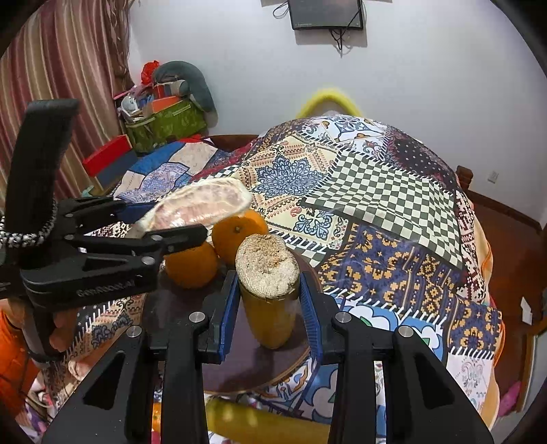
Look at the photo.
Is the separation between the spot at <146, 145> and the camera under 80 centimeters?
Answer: nope
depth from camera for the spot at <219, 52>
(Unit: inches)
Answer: 42 inches
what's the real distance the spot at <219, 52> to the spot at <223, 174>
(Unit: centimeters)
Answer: 126 centimeters
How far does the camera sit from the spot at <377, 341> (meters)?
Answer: 0.06 meters
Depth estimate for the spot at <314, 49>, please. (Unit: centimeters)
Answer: 87 centimeters
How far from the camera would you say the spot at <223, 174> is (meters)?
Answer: 0.46 meters
